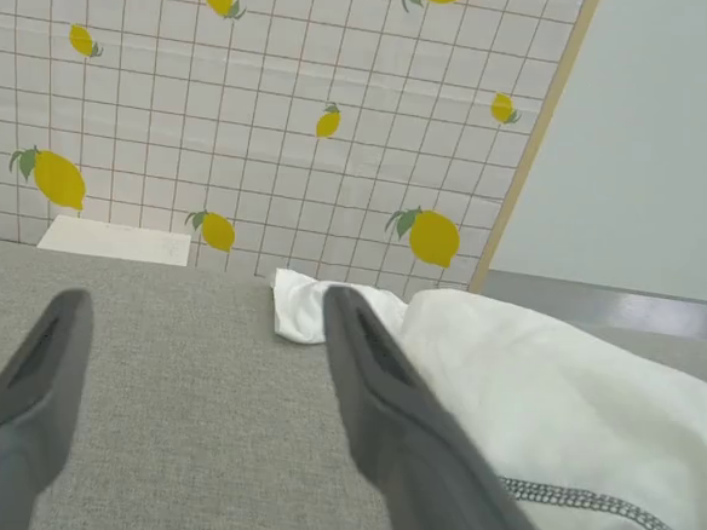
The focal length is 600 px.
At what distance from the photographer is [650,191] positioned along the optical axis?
1258mm

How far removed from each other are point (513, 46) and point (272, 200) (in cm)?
38.4

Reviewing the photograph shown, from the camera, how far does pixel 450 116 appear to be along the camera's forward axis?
910 mm

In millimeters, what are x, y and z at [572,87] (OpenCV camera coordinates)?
(353, -299, 1126)

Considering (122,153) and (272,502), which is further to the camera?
(122,153)

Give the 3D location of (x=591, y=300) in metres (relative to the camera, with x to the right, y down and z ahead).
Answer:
(0.451, 0.069, 1.334)

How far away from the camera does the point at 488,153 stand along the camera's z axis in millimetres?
948

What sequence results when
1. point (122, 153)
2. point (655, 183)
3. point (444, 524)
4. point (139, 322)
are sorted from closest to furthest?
1. point (444, 524)
2. point (139, 322)
3. point (122, 153)
4. point (655, 183)

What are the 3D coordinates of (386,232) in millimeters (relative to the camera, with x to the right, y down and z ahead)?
(47, -52, 981)

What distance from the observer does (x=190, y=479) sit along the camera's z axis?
0.243 metres

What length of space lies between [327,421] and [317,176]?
2.142 ft

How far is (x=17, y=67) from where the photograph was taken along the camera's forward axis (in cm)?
75.4

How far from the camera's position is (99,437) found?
0.246 metres

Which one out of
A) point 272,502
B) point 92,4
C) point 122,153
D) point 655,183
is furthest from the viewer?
point 655,183

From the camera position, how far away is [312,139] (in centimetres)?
88.8

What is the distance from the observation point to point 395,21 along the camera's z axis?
2.733 feet

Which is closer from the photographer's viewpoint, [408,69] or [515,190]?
[408,69]

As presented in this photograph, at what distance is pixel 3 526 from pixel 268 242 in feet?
2.953

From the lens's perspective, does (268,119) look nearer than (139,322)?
No

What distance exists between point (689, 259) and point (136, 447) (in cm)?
132.1

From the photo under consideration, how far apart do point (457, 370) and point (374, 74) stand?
62.6cm

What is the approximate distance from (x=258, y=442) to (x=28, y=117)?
73.4 cm

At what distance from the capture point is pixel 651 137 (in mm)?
1205
